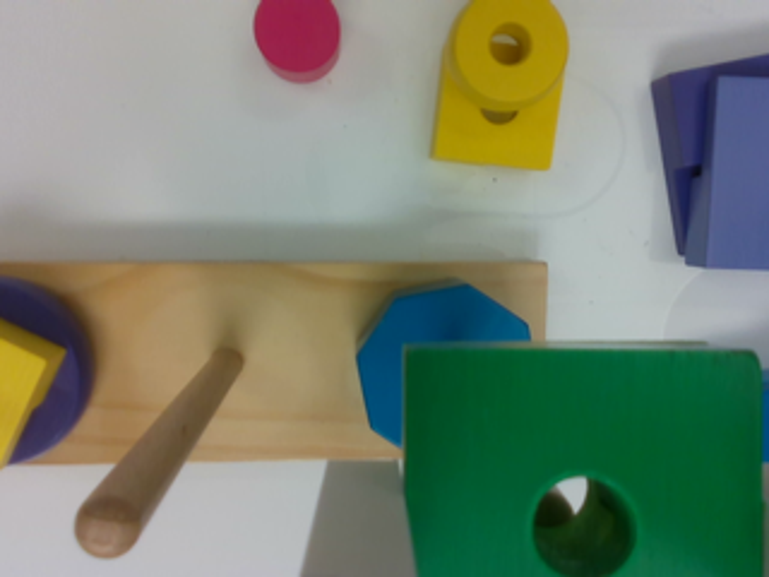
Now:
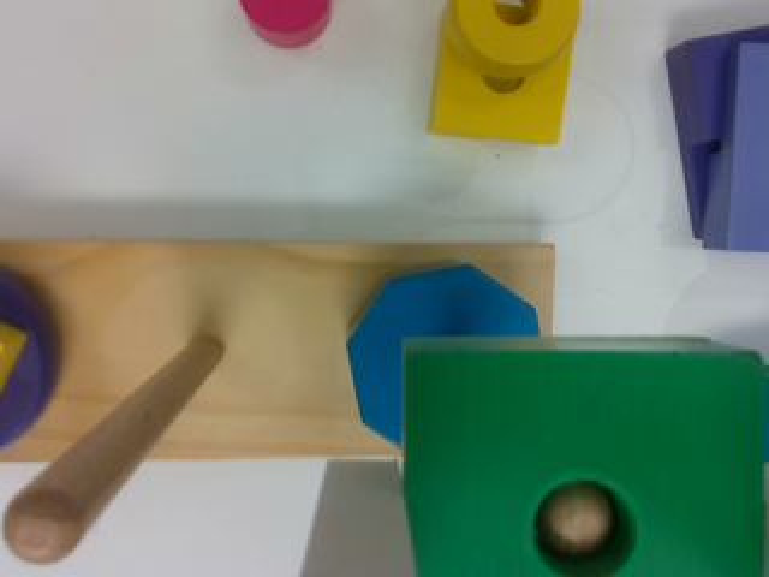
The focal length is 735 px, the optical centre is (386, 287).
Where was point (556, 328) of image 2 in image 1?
[550, 337]
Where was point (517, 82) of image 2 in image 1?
[512, 115]
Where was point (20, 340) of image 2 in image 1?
[60, 355]
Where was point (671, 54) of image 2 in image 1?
[656, 85]
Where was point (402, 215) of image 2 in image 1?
[406, 235]
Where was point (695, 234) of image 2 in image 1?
[679, 251]
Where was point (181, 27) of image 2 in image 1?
[202, 64]
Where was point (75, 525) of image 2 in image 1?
[134, 525]
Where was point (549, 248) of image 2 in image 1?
[542, 266]
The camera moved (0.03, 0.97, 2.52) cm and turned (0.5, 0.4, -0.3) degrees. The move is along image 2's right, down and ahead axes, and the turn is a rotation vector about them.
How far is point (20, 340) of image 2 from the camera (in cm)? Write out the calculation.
Match in image 1: (60, 355)
Lens distortion: small
With the camera's turn undone = (60, 355) rotated by (-0.5, -0.4, 0.3) degrees = (53, 360)
Shift in x = 53 - 20 = 33 px
Pixels from centre = 53 - 386 = -333 px
Depth = (focal length * move right - pixels from centre * move ahead) / shift = (735 * 0.03 - (-333) * 2.52) / 33 = (22.05 - (-839.16)) / 33 = 861.21 / 33 = 26.1 cm
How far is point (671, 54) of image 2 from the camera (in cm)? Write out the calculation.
Match in image 1: (656, 85)
Lens distortion: small
With the camera's turn undone = (656, 85) rotated by (-0.5, -0.4, 0.3) degrees = (651, 94)
Shift in y = 94 - 54 = 40 px
Pixels from centre = 94 - 287 = -193 px
Depth = (focal length * move down - pixels from centre * move ahead) / shift = (735 * 0.97 - (-193) * 2.52) / 40 = (712.95 - (-486.36)) / 40 = 1199.31 / 40 = 30.0 cm
